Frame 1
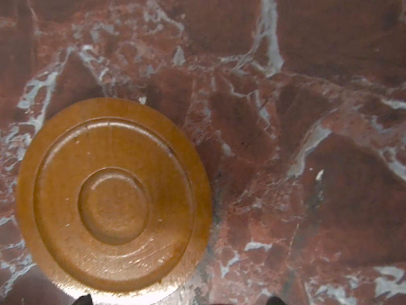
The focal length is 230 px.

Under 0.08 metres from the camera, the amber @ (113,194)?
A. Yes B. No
B. No
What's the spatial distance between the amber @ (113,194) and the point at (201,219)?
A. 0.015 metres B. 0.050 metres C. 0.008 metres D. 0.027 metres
B. 0.050 metres
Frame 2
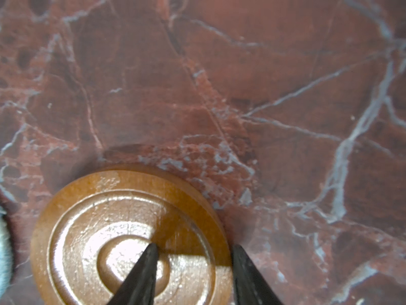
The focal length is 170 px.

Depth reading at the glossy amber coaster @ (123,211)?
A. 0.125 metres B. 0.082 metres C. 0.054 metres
B. 0.082 metres
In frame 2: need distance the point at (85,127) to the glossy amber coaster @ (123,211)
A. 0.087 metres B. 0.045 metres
B. 0.045 metres
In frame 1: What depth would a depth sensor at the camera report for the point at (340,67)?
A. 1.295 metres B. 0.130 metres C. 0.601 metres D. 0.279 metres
B. 0.130 metres
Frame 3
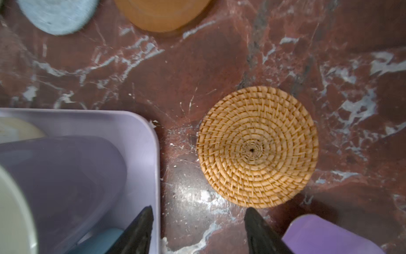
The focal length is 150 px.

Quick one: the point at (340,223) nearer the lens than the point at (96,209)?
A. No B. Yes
A. No
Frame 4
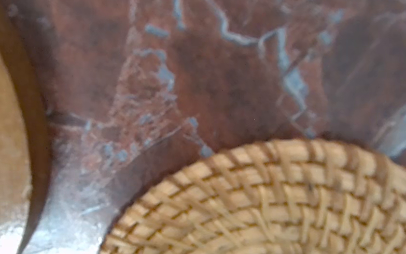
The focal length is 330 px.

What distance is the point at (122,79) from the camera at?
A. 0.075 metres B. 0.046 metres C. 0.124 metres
A. 0.075 metres
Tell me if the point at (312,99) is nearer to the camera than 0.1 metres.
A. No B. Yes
B. Yes
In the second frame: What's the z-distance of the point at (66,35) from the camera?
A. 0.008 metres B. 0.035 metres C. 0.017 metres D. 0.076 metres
D. 0.076 metres
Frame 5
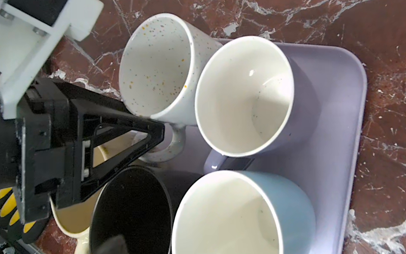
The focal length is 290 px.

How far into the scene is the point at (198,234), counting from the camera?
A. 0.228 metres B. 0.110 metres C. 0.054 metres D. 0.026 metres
A. 0.228 metres
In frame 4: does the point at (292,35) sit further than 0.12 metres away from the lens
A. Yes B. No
B. No
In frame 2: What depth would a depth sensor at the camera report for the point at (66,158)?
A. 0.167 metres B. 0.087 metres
B. 0.087 metres
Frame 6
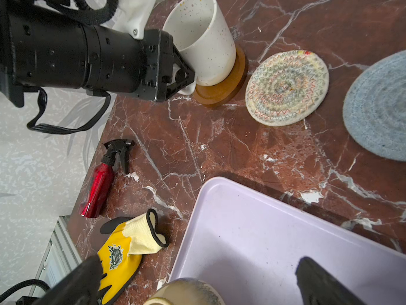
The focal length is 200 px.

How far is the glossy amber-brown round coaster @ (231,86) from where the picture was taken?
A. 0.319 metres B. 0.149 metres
A. 0.319 metres
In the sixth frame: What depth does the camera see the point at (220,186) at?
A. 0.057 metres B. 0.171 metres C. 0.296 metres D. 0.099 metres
C. 0.296 metres
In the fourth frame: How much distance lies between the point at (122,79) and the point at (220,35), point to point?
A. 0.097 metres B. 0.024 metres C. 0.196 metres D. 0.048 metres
B. 0.024 metres
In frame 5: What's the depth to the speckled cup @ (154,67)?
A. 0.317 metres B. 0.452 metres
A. 0.317 metres
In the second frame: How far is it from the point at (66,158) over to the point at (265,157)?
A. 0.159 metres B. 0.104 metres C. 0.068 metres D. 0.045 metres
B. 0.104 metres
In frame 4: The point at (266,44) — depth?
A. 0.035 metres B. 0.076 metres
B. 0.076 metres
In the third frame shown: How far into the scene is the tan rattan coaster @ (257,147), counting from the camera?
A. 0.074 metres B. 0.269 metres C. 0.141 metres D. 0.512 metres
C. 0.141 metres
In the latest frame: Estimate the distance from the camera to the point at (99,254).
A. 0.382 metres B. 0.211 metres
A. 0.382 metres
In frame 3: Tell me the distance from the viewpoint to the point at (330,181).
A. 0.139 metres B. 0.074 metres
A. 0.139 metres
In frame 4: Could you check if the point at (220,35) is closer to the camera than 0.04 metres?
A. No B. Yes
A. No
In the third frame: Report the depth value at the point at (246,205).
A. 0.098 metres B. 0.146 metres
B. 0.146 metres
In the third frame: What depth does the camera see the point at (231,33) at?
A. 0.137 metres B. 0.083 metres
A. 0.137 metres
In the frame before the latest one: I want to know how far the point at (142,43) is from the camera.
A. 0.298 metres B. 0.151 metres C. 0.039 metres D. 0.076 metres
A. 0.298 metres
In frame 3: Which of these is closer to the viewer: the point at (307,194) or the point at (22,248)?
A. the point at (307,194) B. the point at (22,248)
B. the point at (22,248)
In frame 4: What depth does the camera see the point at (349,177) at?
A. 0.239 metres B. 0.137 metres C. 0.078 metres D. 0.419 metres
C. 0.078 metres
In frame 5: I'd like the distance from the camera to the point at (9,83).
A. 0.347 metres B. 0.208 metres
B. 0.208 metres
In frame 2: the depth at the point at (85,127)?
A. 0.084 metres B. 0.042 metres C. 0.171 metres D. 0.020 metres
A. 0.084 metres
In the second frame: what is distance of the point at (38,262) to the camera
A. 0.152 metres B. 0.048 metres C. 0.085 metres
C. 0.085 metres
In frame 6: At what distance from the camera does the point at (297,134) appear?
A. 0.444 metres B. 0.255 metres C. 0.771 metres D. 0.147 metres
B. 0.255 metres
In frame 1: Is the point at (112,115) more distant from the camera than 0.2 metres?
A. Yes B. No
B. No
